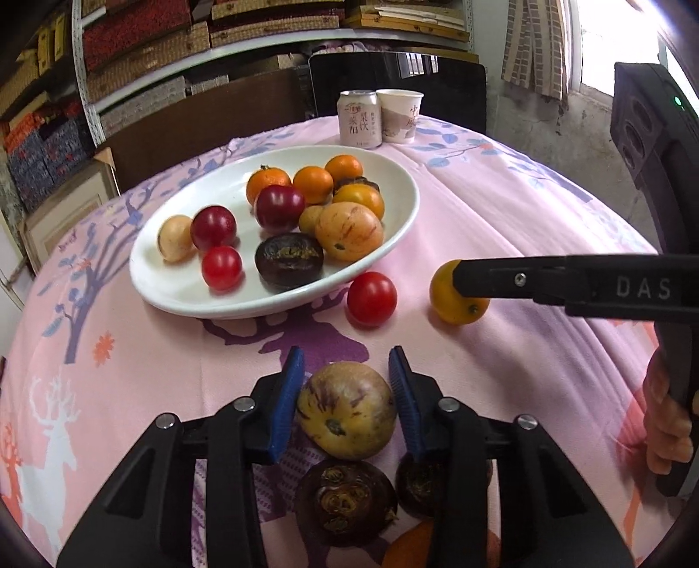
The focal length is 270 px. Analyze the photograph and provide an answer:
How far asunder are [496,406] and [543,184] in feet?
1.000

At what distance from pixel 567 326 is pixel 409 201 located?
0.152 metres

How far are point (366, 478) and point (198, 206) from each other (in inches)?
11.55

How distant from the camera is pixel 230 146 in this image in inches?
17.04

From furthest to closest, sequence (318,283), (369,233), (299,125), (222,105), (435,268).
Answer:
(222,105), (299,125), (435,268), (369,233), (318,283)

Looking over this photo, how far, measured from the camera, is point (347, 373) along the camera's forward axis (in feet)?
0.320

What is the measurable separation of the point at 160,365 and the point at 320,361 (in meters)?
0.110

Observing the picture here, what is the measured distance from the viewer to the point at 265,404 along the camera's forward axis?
79 mm

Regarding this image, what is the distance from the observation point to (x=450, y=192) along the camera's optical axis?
261 mm

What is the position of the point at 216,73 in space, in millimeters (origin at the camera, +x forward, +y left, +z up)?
(782, 555, 929)

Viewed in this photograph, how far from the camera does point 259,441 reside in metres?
0.064

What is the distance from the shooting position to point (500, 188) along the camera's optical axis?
256mm

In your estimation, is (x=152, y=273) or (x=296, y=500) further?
(x=152, y=273)

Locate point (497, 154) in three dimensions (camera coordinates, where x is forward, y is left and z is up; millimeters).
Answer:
(311, -221, 194)

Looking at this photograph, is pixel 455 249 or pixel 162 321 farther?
pixel 455 249

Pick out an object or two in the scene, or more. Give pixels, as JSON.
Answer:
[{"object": "white plate", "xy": [406, 205]}]

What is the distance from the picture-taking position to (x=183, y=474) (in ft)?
0.171

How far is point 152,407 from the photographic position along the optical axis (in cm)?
12.4
